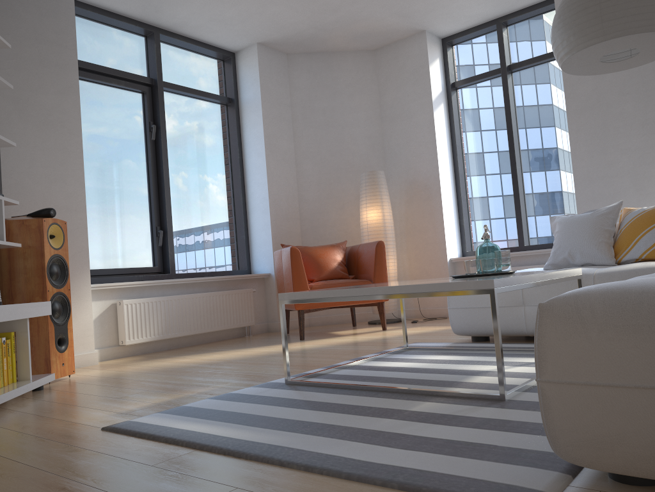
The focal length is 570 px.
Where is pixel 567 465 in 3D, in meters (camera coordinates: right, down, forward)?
(0.57, 0.52, 1.34)

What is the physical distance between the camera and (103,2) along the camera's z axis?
484 cm

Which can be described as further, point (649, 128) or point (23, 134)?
point (649, 128)

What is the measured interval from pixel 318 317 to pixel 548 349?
491 cm

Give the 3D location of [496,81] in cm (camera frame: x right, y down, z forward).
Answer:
(177, -172, 594)

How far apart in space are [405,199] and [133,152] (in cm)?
280

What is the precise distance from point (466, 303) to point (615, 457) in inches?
99.8

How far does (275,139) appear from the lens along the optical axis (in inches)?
235

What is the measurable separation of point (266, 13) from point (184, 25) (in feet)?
2.64

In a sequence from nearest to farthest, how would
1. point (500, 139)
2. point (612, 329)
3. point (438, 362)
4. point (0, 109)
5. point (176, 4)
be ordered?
point (612, 329) → point (438, 362) → point (0, 109) → point (176, 4) → point (500, 139)

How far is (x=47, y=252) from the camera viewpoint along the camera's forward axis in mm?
3479

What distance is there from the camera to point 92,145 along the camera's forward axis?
4.89 m

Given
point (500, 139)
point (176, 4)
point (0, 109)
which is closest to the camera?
point (0, 109)

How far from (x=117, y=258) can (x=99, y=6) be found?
7.17 feet

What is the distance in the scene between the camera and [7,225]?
347 cm

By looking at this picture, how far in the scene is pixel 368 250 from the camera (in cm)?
510

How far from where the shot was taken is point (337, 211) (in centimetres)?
619

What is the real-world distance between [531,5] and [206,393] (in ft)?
16.2

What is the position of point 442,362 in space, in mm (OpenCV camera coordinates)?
(600, 607, 2966)

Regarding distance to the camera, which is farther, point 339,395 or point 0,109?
point 0,109

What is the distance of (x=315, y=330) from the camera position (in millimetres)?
5535

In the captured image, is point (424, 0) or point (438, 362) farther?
point (424, 0)

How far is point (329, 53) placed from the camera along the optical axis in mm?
6304
